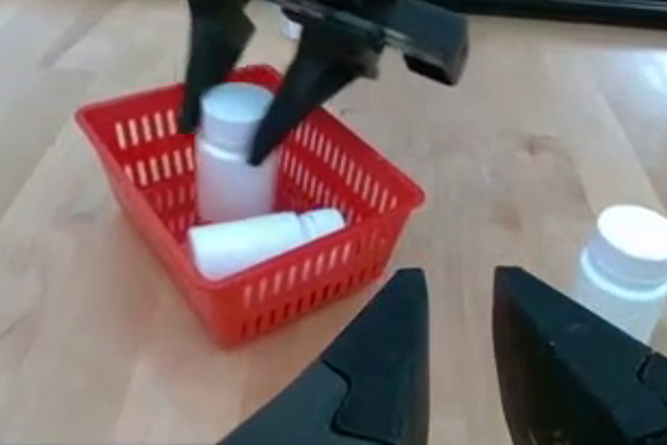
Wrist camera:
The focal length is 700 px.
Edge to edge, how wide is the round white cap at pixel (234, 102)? Approximately 3 cm.
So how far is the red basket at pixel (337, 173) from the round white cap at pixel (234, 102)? Approximately 7 cm.
